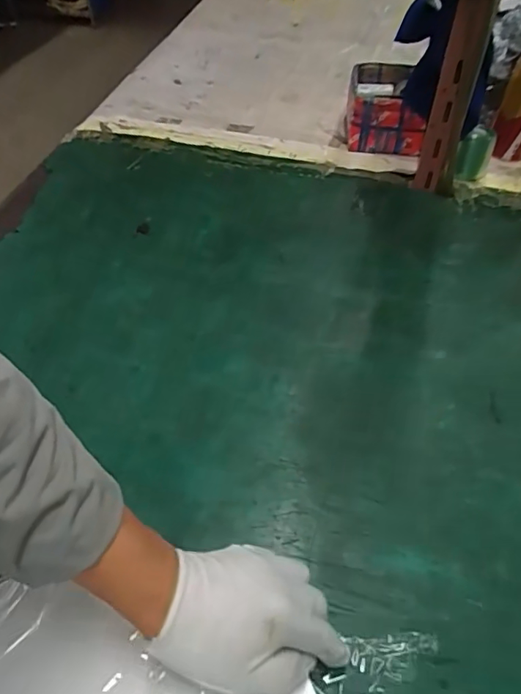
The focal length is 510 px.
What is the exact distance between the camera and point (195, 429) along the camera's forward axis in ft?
1.703

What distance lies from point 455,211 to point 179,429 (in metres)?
0.473

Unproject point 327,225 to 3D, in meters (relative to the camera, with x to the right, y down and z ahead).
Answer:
(0.091, -0.166, 0.691)

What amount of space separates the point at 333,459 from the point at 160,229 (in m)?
0.408

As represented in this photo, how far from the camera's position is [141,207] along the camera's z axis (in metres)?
0.744

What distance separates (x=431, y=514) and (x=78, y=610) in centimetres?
31.0

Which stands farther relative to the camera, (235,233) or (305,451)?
(235,233)

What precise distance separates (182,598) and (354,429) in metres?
0.251

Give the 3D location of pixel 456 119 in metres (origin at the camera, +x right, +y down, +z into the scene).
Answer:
(0.241, -0.281, 0.625)

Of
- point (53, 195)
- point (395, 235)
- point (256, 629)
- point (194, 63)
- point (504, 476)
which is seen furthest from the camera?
point (194, 63)

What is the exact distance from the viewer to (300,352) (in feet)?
1.885

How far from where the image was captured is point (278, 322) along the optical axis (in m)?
0.598

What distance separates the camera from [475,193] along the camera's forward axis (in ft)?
2.333

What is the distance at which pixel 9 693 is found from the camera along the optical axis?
0.374 m

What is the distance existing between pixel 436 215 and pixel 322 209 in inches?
6.08

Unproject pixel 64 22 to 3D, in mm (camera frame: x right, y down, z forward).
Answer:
(-914, -1517, 2420)

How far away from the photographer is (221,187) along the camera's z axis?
2.539 feet

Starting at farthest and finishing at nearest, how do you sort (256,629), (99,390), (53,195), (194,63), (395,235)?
(194,63), (53,195), (395,235), (99,390), (256,629)

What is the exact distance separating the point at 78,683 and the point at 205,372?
29.9cm

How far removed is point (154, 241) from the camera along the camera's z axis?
0.695m

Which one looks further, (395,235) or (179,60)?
(179,60)

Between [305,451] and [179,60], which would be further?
[179,60]

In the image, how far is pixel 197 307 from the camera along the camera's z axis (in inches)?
24.22
